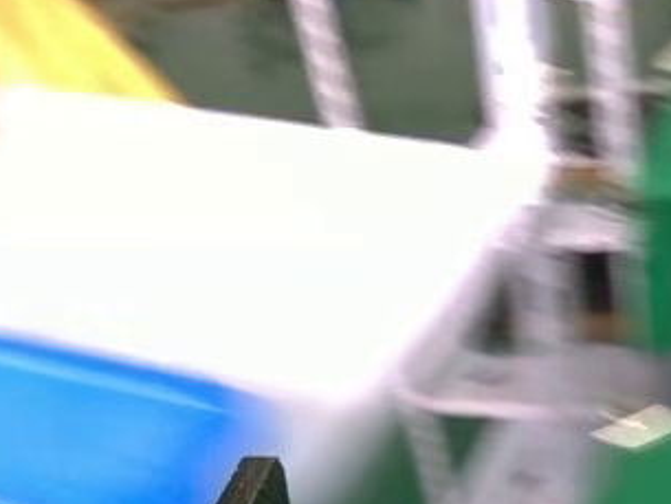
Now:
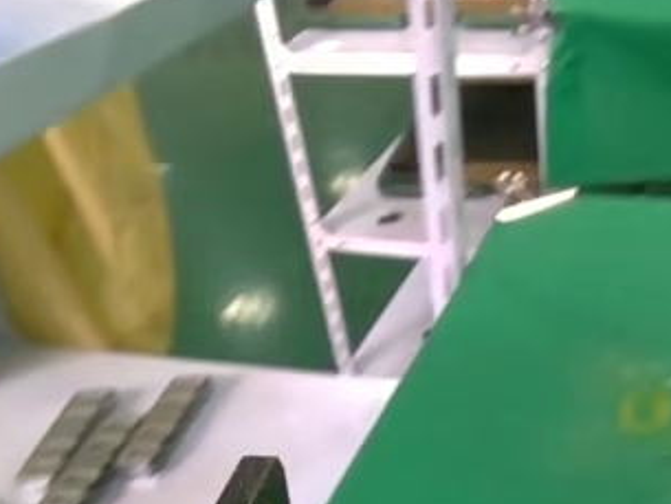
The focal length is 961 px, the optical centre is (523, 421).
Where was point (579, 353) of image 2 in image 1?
out of view
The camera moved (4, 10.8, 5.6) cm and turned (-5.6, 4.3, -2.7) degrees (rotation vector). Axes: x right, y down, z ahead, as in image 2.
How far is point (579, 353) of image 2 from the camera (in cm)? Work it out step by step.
In image 1: out of view, so can't triangulate
Depth by eye ≈ 62.2 cm
